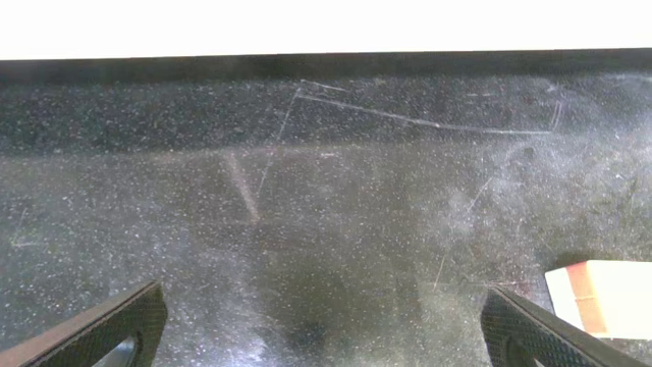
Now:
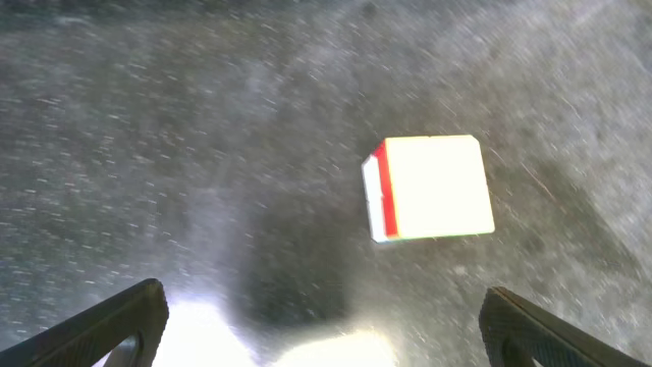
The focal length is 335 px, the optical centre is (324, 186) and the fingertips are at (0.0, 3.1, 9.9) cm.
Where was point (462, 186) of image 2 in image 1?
out of view
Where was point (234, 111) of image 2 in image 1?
[443, 224]
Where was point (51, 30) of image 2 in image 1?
[316, 160]
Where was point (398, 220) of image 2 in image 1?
[607, 321]
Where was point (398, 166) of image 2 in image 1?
[599, 279]
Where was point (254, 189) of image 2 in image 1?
[464, 285]
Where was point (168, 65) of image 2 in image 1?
[394, 188]
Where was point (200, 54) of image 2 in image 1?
[414, 181]
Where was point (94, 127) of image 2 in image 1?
[349, 231]
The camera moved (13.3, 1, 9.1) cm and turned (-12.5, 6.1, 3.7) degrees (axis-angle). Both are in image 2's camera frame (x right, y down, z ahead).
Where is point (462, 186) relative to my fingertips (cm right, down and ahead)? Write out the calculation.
In image 1: out of view, so can't triangulate
Estimated depth ≈ 17.2 cm
Right of the camera = (x - centre x) * depth / focal length = (462 - 324) * 17.2 / 335 = 7.1 cm
Down from the camera = (y - centre y) * depth / focal length = (186 - 186) * 17.2 / 335 = 0.0 cm
Offset = (right, down, depth) - fingertips = (7.1, 0.0, 17.2) - (0.0, 3.1, 9.9) = (7.1, -3.1, 7.3) cm
Is that point where the fingertips would close? no
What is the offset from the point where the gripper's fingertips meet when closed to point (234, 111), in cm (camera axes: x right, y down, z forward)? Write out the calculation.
In image 1: (443, 224)
Lens distortion: small
Corrected for the turn = (443, 224) rotated by (12.5, -6.1, -3.7) degrees = (404, 144)
Shift in x = 404 - 234 = 170 px
Pixels from centre = 404 - 324 = 80 px
Depth = (focal length * move right - pixels from centre * move ahead) / shift = (335 * 13.3 - 80 * 9.1) / 170 = (4455.5 - 728) / 170 = 3727.5 / 170 = 21.9 cm
Right of the camera = (x - centre x) * depth / focal length = (234 - 324) * 21.9 / 335 = -5.9 cm
Down from the camera = (y - centre y) * depth / focal length = (111 - 186) * 21.9 / 335 = -4.9 cm
Offset = (right, down, depth) - fingertips = (-5.9, -4.9, 21.9) - (0.0, 3.1, 9.9) = (-5.9, -8.0, 12.0) cm
Is that point where the fingertips would close? no
